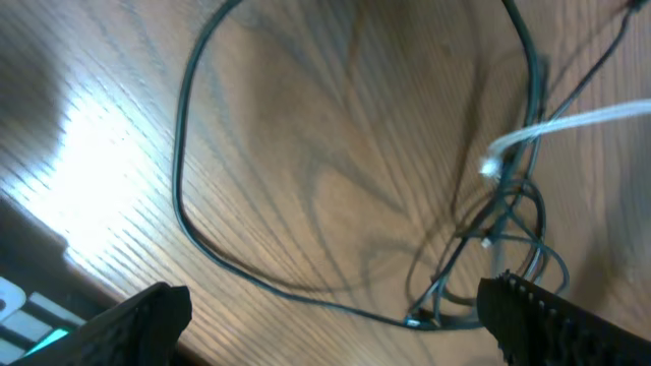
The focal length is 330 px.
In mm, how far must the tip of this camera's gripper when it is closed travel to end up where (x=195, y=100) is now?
150

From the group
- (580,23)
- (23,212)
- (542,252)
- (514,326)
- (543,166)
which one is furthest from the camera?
(542,252)

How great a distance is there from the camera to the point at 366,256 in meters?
0.28

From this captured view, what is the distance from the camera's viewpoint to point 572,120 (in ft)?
1.00

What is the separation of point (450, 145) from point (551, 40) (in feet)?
0.39

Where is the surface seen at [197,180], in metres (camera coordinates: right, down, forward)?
(-0.083, -0.002, 0.210)

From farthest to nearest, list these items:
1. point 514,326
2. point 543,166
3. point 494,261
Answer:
point 494,261, point 543,166, point 514,326

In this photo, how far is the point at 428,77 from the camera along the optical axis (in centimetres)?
24.0

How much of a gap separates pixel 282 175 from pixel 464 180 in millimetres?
160

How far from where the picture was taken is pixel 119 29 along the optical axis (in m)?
0.17

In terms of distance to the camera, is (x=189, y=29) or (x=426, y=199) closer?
(x=189, y=29)

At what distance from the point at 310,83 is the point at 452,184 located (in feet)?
0.49

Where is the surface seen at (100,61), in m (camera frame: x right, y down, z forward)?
(-0.120, -0.064, 0.172)

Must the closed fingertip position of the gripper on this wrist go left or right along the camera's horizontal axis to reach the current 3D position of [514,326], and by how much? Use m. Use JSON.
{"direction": "right", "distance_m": 0.050}

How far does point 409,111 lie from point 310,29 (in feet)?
0.30

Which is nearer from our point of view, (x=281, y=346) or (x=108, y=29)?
(x=108, y=29)

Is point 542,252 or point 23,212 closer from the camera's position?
point 23,212

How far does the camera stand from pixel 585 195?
1.153 feet

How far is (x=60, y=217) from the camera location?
7.49 inches

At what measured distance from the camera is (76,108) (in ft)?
0.58

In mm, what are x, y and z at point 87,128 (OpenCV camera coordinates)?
(-133, -30, 180)

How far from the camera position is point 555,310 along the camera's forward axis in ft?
0.23

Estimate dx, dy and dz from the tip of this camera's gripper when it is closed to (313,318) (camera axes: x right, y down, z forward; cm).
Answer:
(-1.2, 8.2, 18.6)

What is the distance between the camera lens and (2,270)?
0.17m

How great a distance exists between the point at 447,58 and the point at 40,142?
259 millimetres

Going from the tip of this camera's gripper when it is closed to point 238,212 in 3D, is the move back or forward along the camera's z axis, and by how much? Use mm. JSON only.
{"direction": "forward", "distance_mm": 131}

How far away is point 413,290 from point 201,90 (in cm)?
24.8
